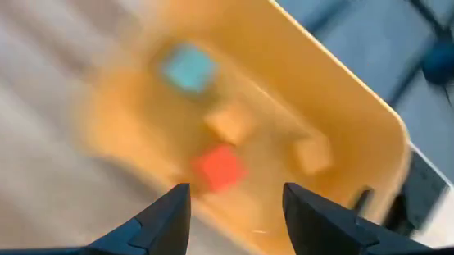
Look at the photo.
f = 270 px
Is the yellow bin at pixel x=306, y=101 left of the claw?
No
Does steering the gripper right carry it toward the block at pixel x=188, y=69?
No
